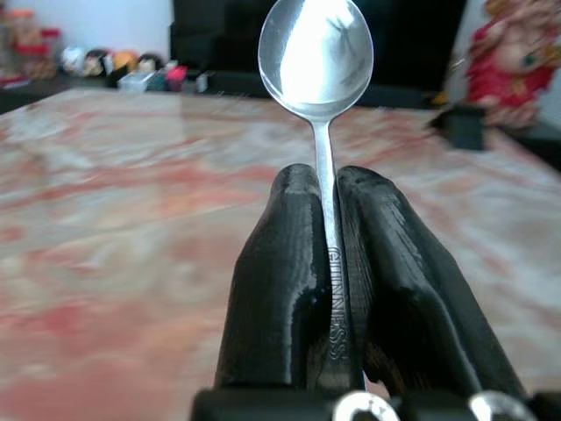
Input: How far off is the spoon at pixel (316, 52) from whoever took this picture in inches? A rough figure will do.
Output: 5 inches
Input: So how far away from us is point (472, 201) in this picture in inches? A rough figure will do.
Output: 16 inches
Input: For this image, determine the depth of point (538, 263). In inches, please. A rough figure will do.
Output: 13 inches
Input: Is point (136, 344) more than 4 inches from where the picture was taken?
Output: yes
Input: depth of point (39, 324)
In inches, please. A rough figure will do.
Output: 9 inches
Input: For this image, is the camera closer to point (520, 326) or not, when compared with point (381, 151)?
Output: yes
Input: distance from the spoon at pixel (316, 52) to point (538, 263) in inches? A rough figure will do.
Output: 12 inches
